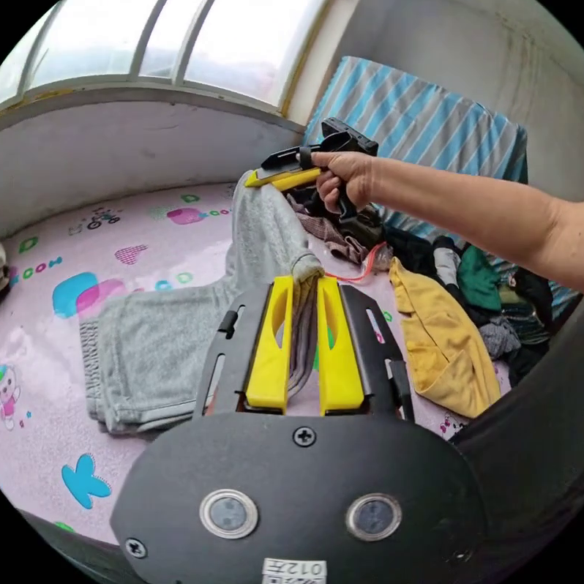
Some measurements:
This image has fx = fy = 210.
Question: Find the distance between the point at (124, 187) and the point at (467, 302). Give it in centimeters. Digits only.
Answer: 186.6

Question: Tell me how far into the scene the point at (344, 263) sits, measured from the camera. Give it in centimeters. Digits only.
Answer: 91.2

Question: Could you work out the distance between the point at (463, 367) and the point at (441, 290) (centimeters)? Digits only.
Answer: 36.5

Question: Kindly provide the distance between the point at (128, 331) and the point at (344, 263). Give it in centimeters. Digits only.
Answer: 83.7

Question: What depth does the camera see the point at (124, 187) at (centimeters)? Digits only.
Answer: 74.9

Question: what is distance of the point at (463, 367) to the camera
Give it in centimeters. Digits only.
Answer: 49.6

